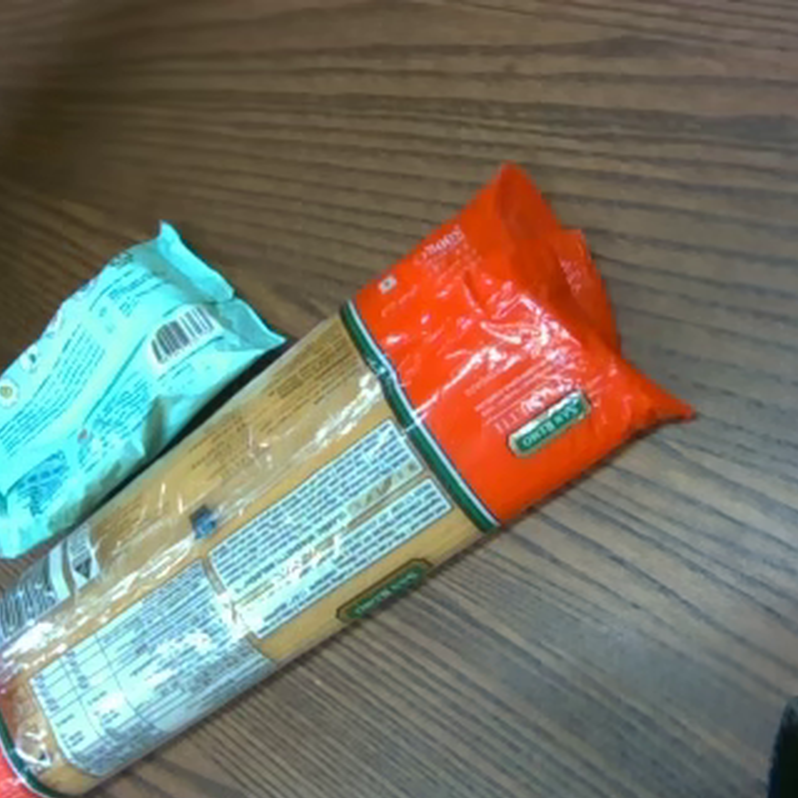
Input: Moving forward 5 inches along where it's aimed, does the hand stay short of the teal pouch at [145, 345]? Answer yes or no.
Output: Yes.
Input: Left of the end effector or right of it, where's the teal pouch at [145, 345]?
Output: Left.
